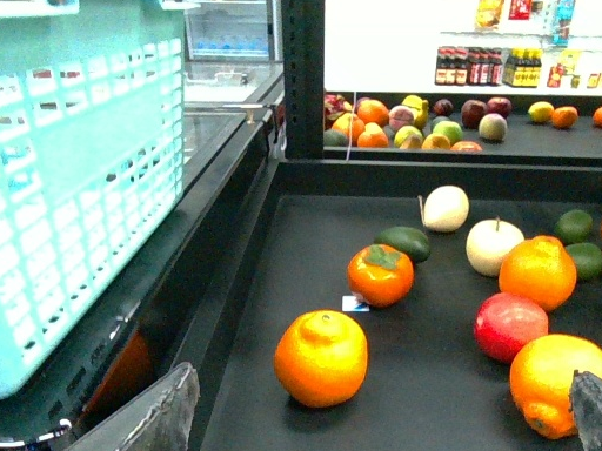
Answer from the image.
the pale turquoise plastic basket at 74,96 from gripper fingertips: 29.2 cm.
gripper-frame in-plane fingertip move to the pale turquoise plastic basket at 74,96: Left by 17.5 cm / up by 2.6 cm.
